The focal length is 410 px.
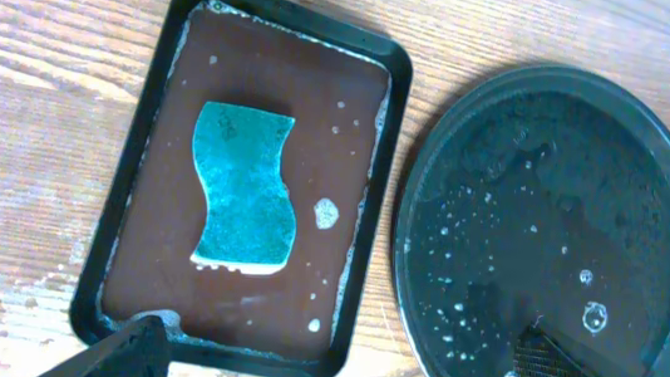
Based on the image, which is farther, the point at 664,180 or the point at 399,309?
the point at 664,180

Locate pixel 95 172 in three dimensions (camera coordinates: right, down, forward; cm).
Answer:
(-17.7, -1.1, 30.3)

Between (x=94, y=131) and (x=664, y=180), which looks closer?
(x=94, y=131)

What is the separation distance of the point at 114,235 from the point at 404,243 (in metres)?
0.224

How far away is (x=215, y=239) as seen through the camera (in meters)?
0.295

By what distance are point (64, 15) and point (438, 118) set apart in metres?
0.312

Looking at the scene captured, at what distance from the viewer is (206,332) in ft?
0.997

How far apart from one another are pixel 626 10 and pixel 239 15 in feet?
1.386

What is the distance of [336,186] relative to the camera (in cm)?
34.0

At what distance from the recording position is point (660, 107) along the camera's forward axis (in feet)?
1.462

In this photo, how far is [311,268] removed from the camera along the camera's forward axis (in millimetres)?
328

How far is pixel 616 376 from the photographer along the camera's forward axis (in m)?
0.065

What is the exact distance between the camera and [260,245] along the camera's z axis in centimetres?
30.2

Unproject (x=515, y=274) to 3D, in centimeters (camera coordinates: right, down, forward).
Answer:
(16.8, 8.1, 37.5)

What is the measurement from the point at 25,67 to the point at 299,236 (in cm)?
23.5

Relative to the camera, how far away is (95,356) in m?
0.072

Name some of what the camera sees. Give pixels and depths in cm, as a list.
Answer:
- teal sponge (244, 189): 30.2 cm
- tray (566, 195): 39.7 cm
